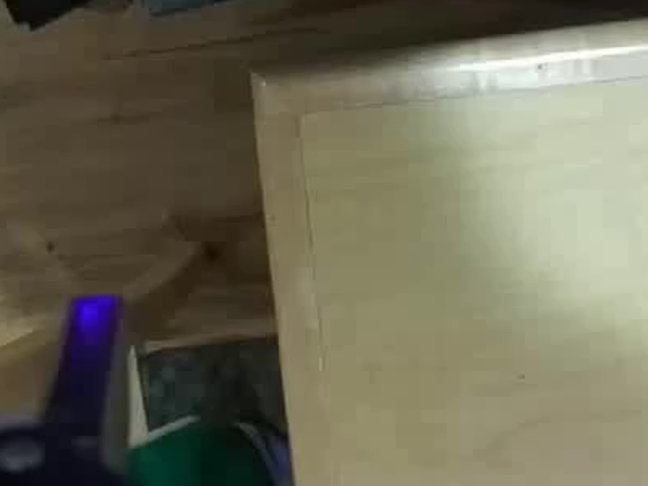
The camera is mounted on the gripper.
pixel column 618, row 332 z distance from camera (metres) = 0.59
depth to pixel column 179, row 52 (metres) = 1.49
direct distance pixel column 332, row 237–pixel column 151, row 109 (metres) = 0.94
more distant of pixel column 332, row 237 / pixel column 151, row 109 = pixel column 151, row 109
depth at pixel column 38, row 122 (metres) = 1.53
direct distance pixel column 38, row 122–pixel column 276, row 54 (metres) = 0.33
